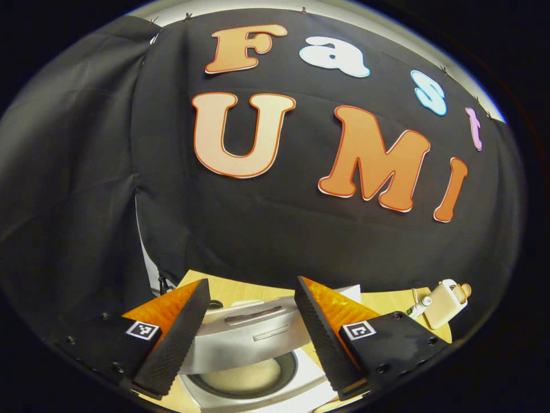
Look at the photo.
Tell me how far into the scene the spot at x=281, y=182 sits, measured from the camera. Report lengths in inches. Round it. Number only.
21
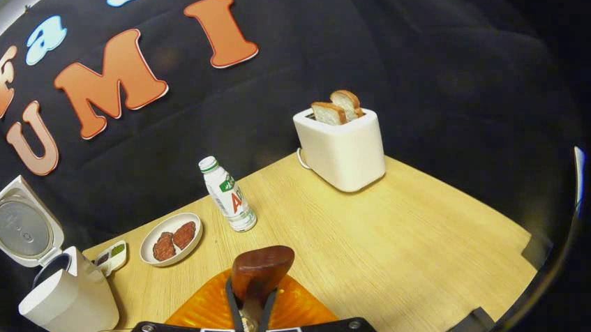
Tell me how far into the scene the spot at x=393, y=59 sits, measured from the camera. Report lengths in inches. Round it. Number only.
28
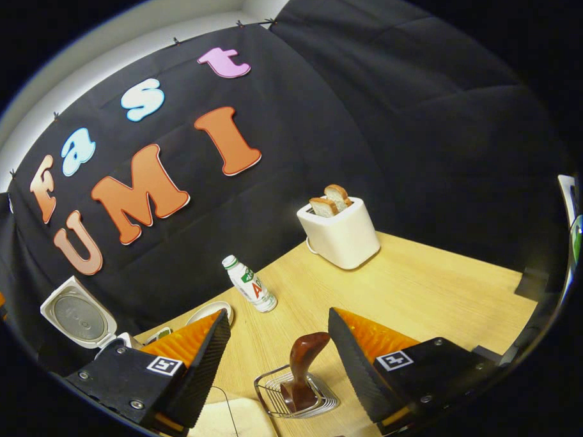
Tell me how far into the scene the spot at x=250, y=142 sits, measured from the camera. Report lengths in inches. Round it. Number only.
29
